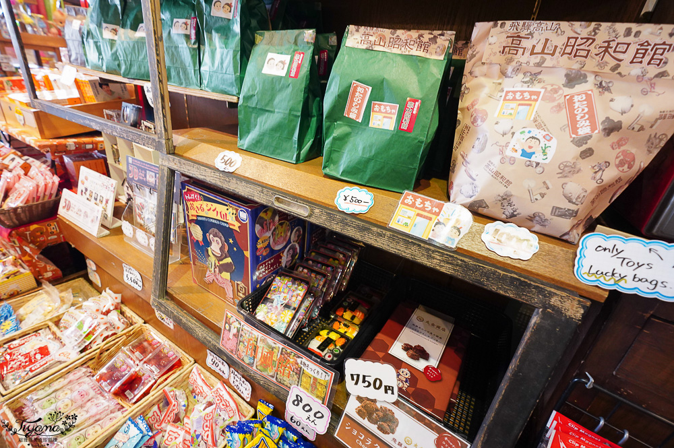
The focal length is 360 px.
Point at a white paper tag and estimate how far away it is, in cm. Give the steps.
Pixel: (510, 240)
Endpoints: (482, 232), (538, 249)
Size in the image = sqrt((538 - 482)^2 + (249 - 232)^2) = 59 px
True size ≈ 7.9 cm
Distance from the camera = focal length * true size / size in the image = 360 * 7.9 / 59 = 48.2 cm
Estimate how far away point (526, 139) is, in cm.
45.7
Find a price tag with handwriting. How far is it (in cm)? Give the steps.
Pixel: (371, 380)
Endpoints: (344, 368), (397, 390)
Size in the image = sqrt((397 - 344)^2 + (390 - 368)^2) = 57 px
True size ≈ 10.2 cm
Distance from the camera = focal length * true size / size in the image = 360 * 10.2 / 57 = 64.4 cm
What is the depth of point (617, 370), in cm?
55.1
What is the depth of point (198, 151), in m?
0.753
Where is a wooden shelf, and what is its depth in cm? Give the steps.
Pixel: (375, 222)
Endpoints: (176, 145), (604, 296)
Size in the image = sqrt((604 - 176)^2 + (296 - 145)^2) = 454 px
True size ≈ 70.4 cm
Distance from the camera = focal length * true size / size in the image = 360 * 70.4 / 454 = 55.8 cm
